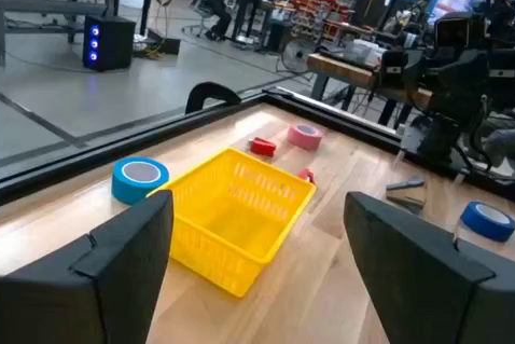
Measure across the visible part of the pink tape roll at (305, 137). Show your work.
Physical size ≈ 5.9 cm
Edges: (289, 131), (320, 141)
Size in pixels = √((320 − 289)² + (141 − 131)²) = 33 px
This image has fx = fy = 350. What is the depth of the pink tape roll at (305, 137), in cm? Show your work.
Distance from the camera = focal length × physical size / size in pixels = 350 × 5.9 / 33 = 62.6 cm
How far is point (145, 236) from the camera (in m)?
0.080
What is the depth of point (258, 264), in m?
0.252
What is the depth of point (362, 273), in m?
0.096
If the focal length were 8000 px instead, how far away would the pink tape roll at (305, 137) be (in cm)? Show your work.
Distance from the camera = focal length × physical size / size in pixels = 8000 × 5.9 / 33 = 1430.3 cm
